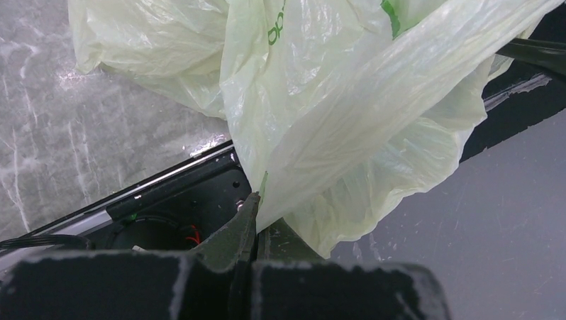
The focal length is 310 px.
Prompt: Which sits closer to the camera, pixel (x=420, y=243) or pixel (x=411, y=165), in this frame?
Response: pixel (x=411, y=165)

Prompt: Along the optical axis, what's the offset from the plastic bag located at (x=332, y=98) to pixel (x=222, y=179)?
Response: 17.0 cm

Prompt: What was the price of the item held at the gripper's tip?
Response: The photo cannot show that.

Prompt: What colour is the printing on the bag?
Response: The printing on the bag is green.

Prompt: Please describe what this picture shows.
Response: A crumpled, translucent plastic bag with green printing is at the tip of a dark gripper, above a grey marbled surface, a black recessed area and a plain grey surface.

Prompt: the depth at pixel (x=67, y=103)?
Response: 22.3 cm

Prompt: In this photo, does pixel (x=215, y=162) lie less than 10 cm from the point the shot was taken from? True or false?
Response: false

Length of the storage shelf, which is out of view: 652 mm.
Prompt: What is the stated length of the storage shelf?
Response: 652 mm.

